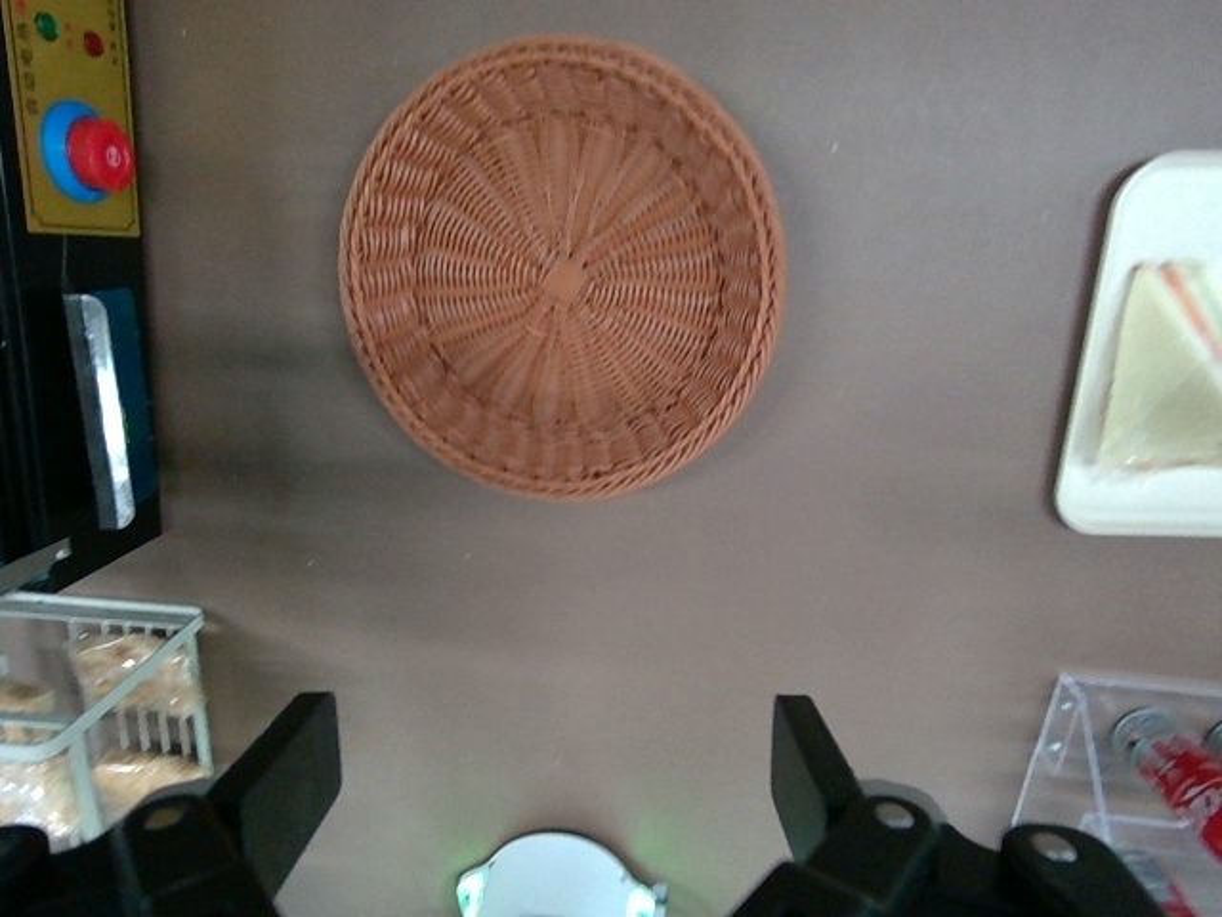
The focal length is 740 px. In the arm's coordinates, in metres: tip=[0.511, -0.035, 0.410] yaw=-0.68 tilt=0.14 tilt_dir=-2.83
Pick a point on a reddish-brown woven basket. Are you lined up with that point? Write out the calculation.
Reddish-brown woven basket: at (562, 243)
Where the gripper would land: (638, 386)
Offset right in the image ≈ -0.052 m
Offset up in the image ≈ 0.101 m
Image right, in the arm's axes = (cos(yaw), sin(yaw)) = (cos(-0.68), sin(-0.68)) = (0.778, -0.629)
Image up, in the arm's axes = (-sin(yaw), cos(yaw)) = (0.629, 0.778)
Move = offset right * image right + offset up * image up = -0.052 * (0.778, -0.629) + 0.101 * (0.629, 0.778) = (0.023, 0.111) m
Target = tip + move = (0.511, -0.035) + (0.023, 0.111) = (0.534, 0.076) m
Distance to move = sqrt(0.023^2 + 0.111^2) = 0.113 m
Lined up (within 0.02 m)? 0.113 >= 0.02, so no
